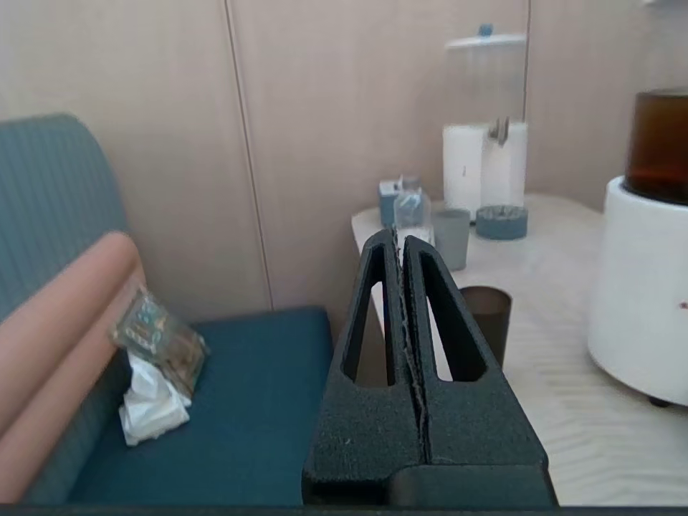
As far as I can tell, the point at (462, 225) is 91.1 cm from the camera.
As far as I can tell, the point at (339, 266) is 154.3 cm from the camera.
As far as I can tell, the point at (580, 82) is 139.8 cm from the camera.
As far as I can tell, the point at (673, 167) is 46.5 cm from the camera.
As far as I can tell, the point at (7, 416) is 65.8 cm from the camera.
As far as I can tell, the point at (593, 59) is 137.8 cm from the camera.
